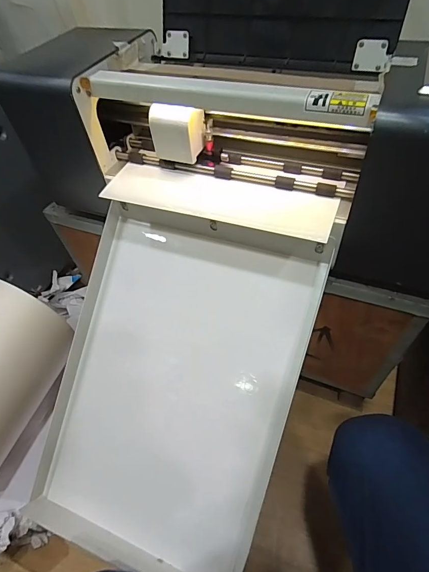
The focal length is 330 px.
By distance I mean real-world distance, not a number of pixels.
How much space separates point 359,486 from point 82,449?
17.05 inches

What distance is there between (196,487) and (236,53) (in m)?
0.669

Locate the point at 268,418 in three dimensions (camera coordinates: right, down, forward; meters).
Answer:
(0.076, 0.188, 0.457)

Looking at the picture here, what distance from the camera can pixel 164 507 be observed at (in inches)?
19.71

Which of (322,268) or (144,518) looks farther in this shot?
(144,518)

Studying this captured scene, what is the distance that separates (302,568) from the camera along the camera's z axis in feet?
1.962

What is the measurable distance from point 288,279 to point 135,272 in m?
0.249

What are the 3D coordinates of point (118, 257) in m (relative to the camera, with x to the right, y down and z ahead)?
(-0.157, -0.045, 0.562)

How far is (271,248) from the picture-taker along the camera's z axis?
48.2 centimetres

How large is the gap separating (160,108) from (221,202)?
141 mm

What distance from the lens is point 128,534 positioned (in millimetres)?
503

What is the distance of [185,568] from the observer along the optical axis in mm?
463

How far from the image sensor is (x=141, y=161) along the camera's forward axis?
1.724 ft

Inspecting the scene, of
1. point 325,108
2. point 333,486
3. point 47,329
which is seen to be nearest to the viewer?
point 325,108

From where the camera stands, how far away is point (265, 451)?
44.9 cm

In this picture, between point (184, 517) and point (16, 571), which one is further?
point (16, 571)

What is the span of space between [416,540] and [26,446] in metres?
0.703

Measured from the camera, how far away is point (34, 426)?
0.698 m

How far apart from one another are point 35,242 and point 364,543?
38.47 inches

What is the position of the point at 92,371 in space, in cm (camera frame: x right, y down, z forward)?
(-20.6, 14.6, 56.4)

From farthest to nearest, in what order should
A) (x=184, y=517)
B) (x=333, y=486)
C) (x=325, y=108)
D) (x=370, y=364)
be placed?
1. (x=370, y=364)
2. (x=184, y=517)
3. (x=333, y=486)
4. (x=325, y=108)

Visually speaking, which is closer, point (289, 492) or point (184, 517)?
point (184, 517)

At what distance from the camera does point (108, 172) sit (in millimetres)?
530
